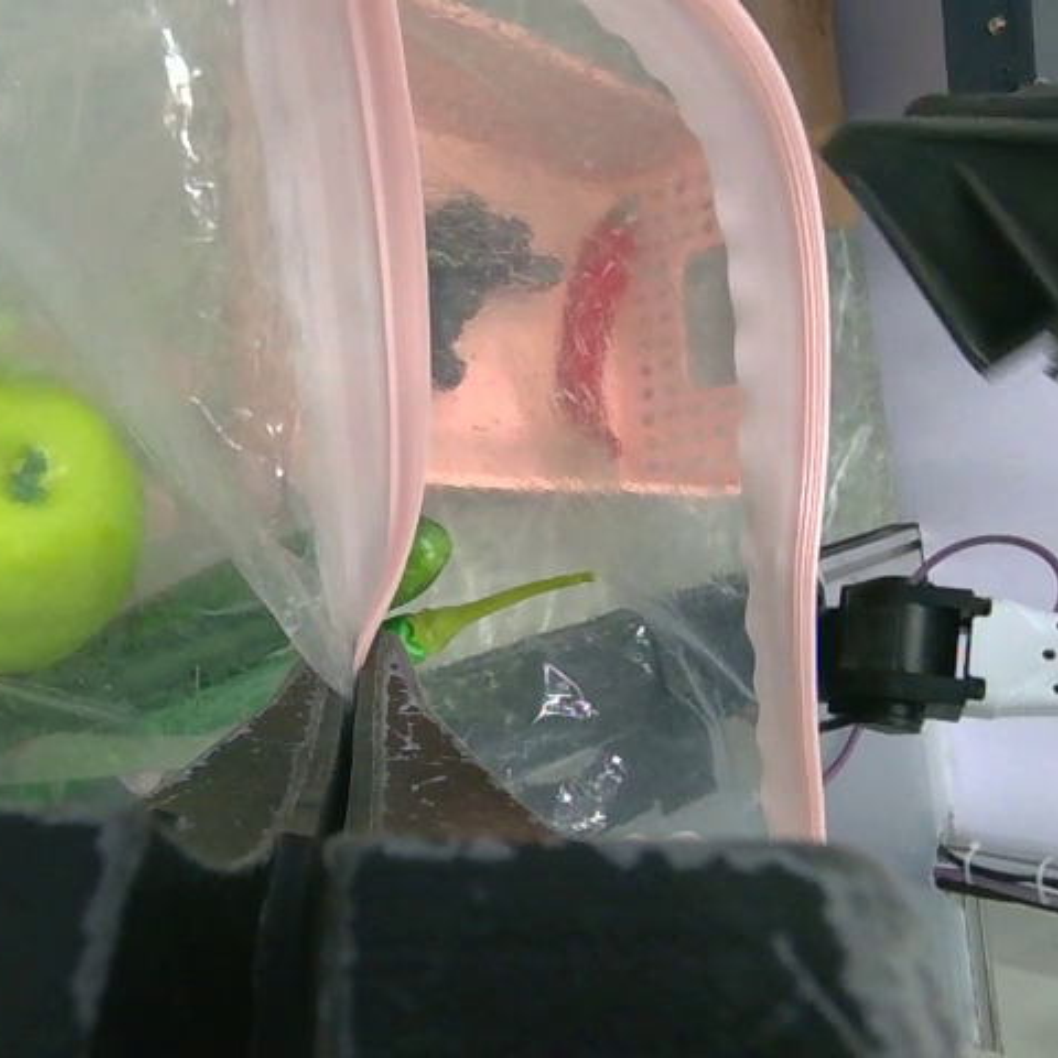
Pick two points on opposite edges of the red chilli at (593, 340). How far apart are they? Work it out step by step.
Real size ≈ 13.3 cm
Opposite edges: (586, 435), (602, 220)
Apparent size = √((602 - 586)² + (435 - 220)²) = 216 px
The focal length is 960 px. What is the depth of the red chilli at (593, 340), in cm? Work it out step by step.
Distance = focal length · real size / apparent size = 960 · 13.3 / 216 = 59.1 cm
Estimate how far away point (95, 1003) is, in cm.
3.3
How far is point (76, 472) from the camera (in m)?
0.232
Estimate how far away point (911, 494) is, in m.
0.834
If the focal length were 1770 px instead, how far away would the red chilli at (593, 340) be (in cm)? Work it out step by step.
Distance = focal length · real size / apparent size = 1770 · 13.3 / 216 = 109.0 cm
